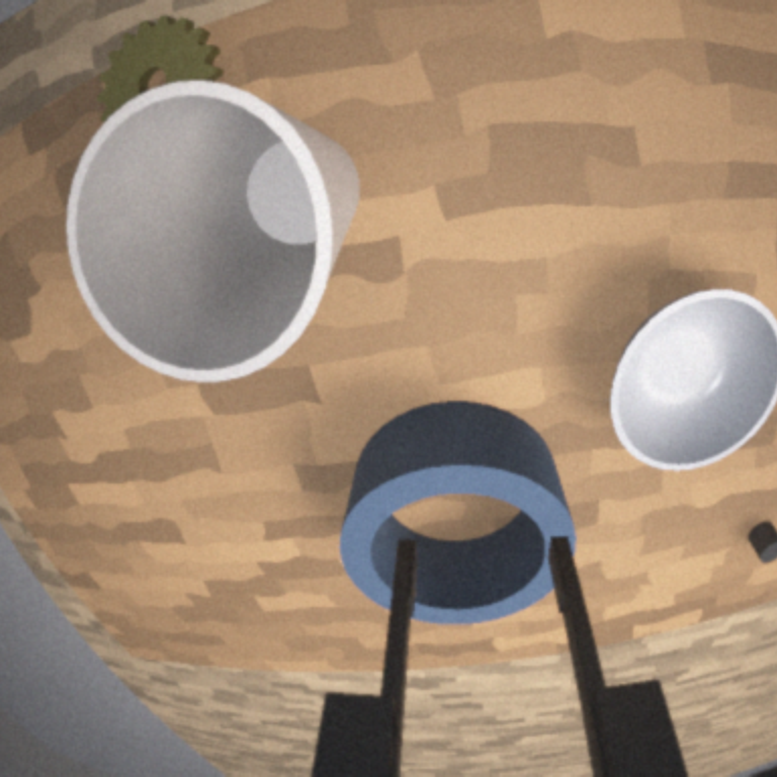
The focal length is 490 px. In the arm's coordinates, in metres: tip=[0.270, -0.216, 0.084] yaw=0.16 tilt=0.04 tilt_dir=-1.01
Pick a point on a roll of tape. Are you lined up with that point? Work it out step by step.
Roll of tape: at (456, 464)
Going straight down, the gripper lands at: (469, 395)
Error right in the picture ~ -0.006 m
Error up in the picture ~ -0.002 m
Picture right, in the arm's axes = (cos(yaw), sin(yaw)) = (cos(0.16), sin(0.16)) = (0.987, 0.159)
Picture up, in the arm's axes = (-sin(yaw), cos(yaw)) = (-0.159, 0.987)
Move = error right * picture right + error up * picture up = -0.006 * (0.987, 0.159) + (-0.002) * (-0.159, 0.987) = (-0.006, -0.003) m
New position = tip + move = (0.270, -0.216) + (-0.006, -0.003) = (0.264, -0.219) m
Distance to move = sqrt((-0.006)**2 + (-0.003)**2) = 0.007 m
Lined up (within 0.02 m)? 0.007 < 0.02, so yes
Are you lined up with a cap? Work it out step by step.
Cap: at (765, 541)
Going straight down, the gripper lands at: (469, 395)
Error right in the picture ~ 0.189 m
Error up in the picture ~ -0.102 m
Picture right, in the arm's axes = (cos(yaw), sin(yaw)) = (cos(0.16), sin(0.16)) = (0.987, 0.159)
Picture up, in the arm's axes = (-sin(yaw), cos(yaw)) = (-0.159, 0.987)
Move = error right * picture right + error up * picture up = 0.189 * (0.987, 0.159) + (-0.102) * (-0.159, 0.987) = (0.203, -0.071) m
New position = tip + move = (0.270, -0.216) + (0.203, -0.071) = (0.473, -0.287) m
Distance to move = sqrt(0.203**2 + (-0.071)**2) = 0.215 m
Lined up (within 0.02 m)? 0.215 >= 0.02, so no
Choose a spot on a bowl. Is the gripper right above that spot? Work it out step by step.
Bowl: at (697, 379)
Going straight down, the gripper lands at: (469, 395)
Error right in the picture ~ 0.109 m
Error up in the picture ~ 0.009 m
Picture right, in the arm's axes = (cos(yaw), sin(yaw)) = (cos(0.16), sin(0.16)) = (0.987, 0.159)
Picture up, in the arm's axes = (-sin(yaw), cos(yaw)) = (-0.159, 0.987)
Move = error right * picture right + error up * picture up = 0.109 * (0.987, 0.159) + 0.009 * (-0.159, 0.987) = (0.106, 0.026) m
New position = tip + move = (0.270, -0.216) + (0.106, 0.026) = (0.376, -0.190) m
Distance to move = sqrt(0.106**2 + 0.026**2) = 0.109 m
Lined up (within 0.02 m)? 0.109 >= 0.02, so no
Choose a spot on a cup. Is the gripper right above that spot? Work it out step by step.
Cup: at (207, 227)
Going straight down, the gripper lands at: (469, 395)
Error right in the picture ~ -0.089 m
Error up in the picture ~ 0.087 m
Picture right, in the arm's axes = (cos(yaw), sin(yaw)) = (cos(0.16), sin(0.16)) = (0.987, 0.159)
Picture up, in the arm's axes = (-sin(yaw), cos(yaw)) = (-0.159, 0.987)
Move = error right * picture right + error up * picture up = -0.089 * (0.987, 0.159) + 0.087 * (-0.159, 0.987) = (-0.102, 0.072) m
New position = tip + move = (0.270, -0.216) + (-0.102, 0.072) = (0.168, -0.144) m
Distance to move = sqrt((-0.102)**2 + 0.072**2) = 0.125 m
Lined up (within 0.02 m)? 0.125 >= 0.02, so no
